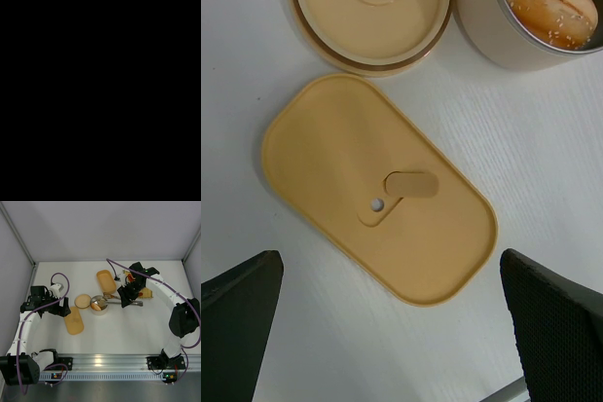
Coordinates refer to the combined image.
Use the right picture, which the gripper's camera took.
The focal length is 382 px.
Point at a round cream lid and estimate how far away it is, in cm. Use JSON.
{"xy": [369, 21], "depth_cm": 26.0}
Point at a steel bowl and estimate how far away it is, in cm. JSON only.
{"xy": [487, 35], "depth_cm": 25.9}
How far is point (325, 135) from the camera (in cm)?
26.8
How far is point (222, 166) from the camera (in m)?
0.26
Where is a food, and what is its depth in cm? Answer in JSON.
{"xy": [550, 5], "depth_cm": 23.1}
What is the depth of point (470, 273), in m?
0.30
